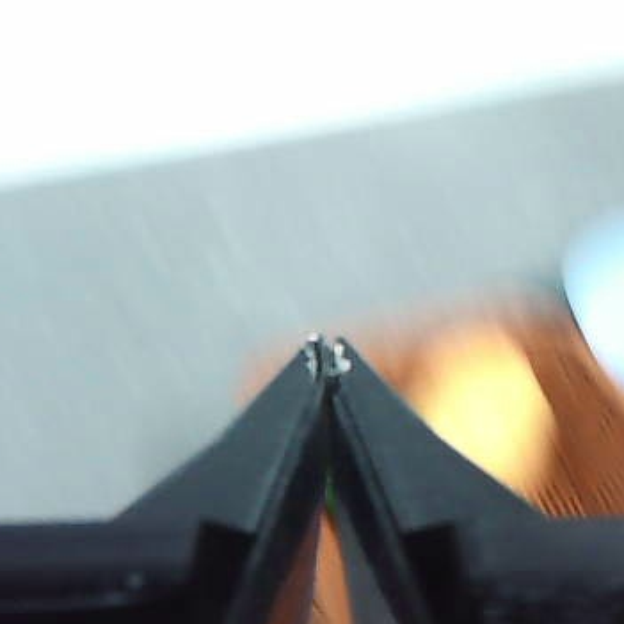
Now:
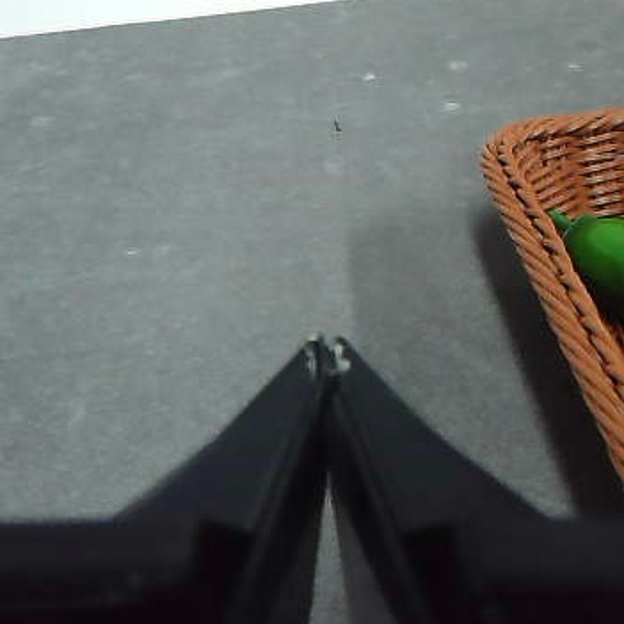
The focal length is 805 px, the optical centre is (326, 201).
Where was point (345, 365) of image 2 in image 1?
on the gripper
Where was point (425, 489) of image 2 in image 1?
on the gripper
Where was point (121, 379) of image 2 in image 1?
out of view
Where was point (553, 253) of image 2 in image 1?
hidden
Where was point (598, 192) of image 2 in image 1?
hidden
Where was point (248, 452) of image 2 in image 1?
on the gripper
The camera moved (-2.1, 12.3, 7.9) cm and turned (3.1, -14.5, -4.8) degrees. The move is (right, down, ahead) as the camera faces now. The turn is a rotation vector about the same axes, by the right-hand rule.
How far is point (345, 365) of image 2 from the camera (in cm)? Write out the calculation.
Same point in image 1: it moves with the camera, so can't triangulate
Depth by eye ≈ 11.9 cm
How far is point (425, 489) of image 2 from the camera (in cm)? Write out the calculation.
Same point in image 1: it moves with the camera, so can't triangulate
Depth by eye ≈ 8.4 cm
